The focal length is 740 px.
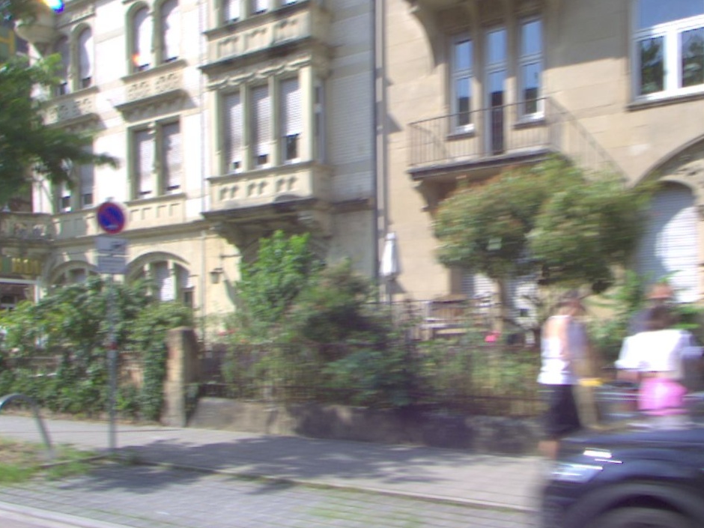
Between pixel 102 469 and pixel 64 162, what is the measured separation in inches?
176

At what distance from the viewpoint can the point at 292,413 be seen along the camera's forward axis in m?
10.8

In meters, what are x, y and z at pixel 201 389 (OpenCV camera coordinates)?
(-2.46, 2.00, 12.23)

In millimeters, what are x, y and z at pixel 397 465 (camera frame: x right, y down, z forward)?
(516, 2209, 8234)

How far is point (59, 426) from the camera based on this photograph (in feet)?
41.4

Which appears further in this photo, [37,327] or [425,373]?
[37,327]

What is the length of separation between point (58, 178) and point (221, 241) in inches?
393

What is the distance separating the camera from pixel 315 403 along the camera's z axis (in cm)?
1072

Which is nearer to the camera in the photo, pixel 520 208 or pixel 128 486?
pixel 128 486

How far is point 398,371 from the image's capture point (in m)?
11.0

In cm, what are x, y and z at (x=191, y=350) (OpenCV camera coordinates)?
(-261, 137, 1224)

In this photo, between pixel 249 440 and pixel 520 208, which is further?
pixel 249 440

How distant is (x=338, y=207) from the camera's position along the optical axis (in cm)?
1769

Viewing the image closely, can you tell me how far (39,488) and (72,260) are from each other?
1778 centimetres

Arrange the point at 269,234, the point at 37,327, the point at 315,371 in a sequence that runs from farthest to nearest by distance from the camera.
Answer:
the point at 269,234, the point at 37,327, the point at 315,371

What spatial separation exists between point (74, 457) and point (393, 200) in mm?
9694

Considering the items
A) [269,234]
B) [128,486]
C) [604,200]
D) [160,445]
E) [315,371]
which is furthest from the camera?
[269,234]

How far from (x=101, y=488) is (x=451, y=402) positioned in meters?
4.26

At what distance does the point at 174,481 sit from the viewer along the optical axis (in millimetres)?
7909

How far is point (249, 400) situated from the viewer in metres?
11.6

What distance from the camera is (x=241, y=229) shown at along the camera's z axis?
19.5m

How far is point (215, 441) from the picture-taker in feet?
34.0

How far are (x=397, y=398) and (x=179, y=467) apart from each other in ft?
9.21
